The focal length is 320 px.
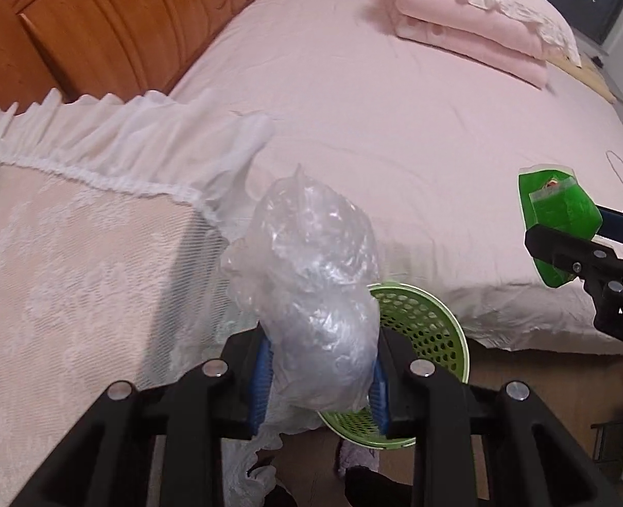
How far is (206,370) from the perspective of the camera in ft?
0.256

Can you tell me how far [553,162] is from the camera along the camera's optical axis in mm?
701

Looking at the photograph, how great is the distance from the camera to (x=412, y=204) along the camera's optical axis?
595mm

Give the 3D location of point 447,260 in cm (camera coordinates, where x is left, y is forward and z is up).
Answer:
(-25.2, 55.3, -1.6)

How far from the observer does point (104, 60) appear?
0.437m

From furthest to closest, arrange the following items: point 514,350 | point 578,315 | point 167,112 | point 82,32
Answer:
point 514,350 > point 578,315 > point 82,32 > point 167,112

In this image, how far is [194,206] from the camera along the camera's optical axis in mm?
209

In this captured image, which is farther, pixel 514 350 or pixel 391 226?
pixel 514 350

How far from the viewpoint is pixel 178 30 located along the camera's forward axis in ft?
2.035

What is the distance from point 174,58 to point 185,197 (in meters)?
0.706

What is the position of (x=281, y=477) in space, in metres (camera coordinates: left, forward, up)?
(0.095, 0.798, -0.693)

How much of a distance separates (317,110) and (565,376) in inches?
53.07

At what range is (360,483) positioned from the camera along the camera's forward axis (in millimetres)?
682

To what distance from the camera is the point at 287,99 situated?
27.54 inches

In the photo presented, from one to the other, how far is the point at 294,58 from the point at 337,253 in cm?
87.1

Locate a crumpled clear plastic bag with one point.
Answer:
(312, 291)

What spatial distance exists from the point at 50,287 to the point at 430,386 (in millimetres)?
250

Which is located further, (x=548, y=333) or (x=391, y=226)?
(x=548, y=333)
